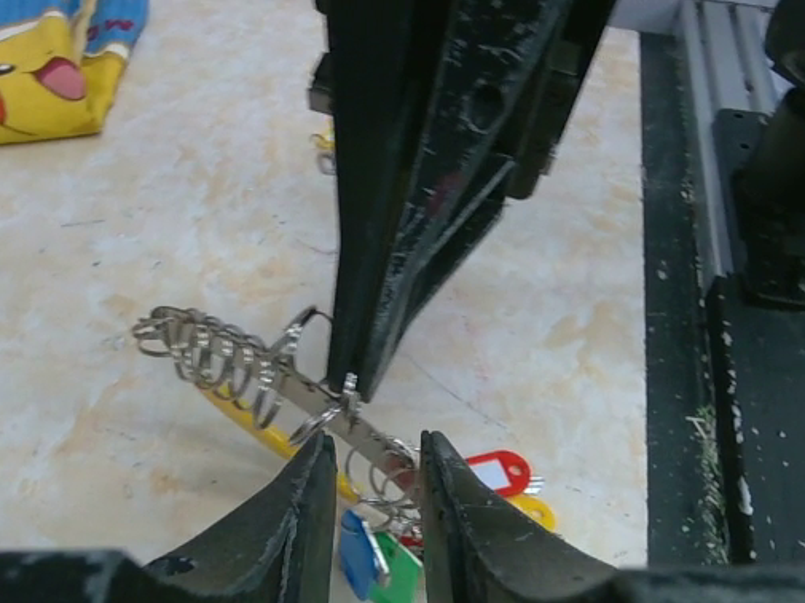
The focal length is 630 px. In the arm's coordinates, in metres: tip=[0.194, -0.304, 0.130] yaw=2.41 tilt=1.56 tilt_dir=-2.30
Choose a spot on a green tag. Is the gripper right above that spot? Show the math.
Green tag: pixel (396, 597)
Going straight down, the gripper lands at: (386, 587)
Error right in the picture ≈ 0.003 m
Error up in the picture ≈ -0.002 m
Picture right, in the arm's axes = (cos(yaw), sin(yaw)) = (cos(2.41), sin(2.41)) = (-0.744, 0.668)
Picture up, in the arm's axes = (-sin(yaw), cos(yaw)) = (-0.668, -0.744)
Move = error right * picture right + error up * picture up = 0.003 * (-0.744, 0.668) + (-0.002) * (-0.668, -0.744) = (-0.001, 0.003) m
Target = tip + move = (0.194, -0.304) + (-0.001, 0.003) = (0.193, -0.301) m
Distance to move = sqrt((-0.001)^2 + 0.003^2) = 0.003 m
Lined up (within 0.02 m)? 0.003 < 0.02, so yes
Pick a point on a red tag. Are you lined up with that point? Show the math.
Red tag: pixel (514, 477)
Going straight down, the gripper lands at: (386, 587)
Error right in the picture ≈ 0.054 m
Error up in the picture ≈ 0.055 m
Picture right, in the arm's axes = (cos(yaw), sin(yaw)) = (cos(2.41), sin(2.41)) = (-0.744, 0.668)
Picture up, in the arm's axes = (-sin(yaw), cos(yaw)) = (-0.668, -0.744)
Move = error right * picture right + error up * picture up = 0.054 * (-0.744, 0.668) + 0.055 * (-0.668, -0.744) = (-0.077, -0.005) m
Target = tip + move = (0.194, -0.304) + (-0.077, -0.005) = (0.117, -0.309) m
Distance to move = sqrt((-0.077)^2 + (-0.005)^2) = 0.077 m
Lined up (within 0.02 m)? 0.077 >= 0.02, so no
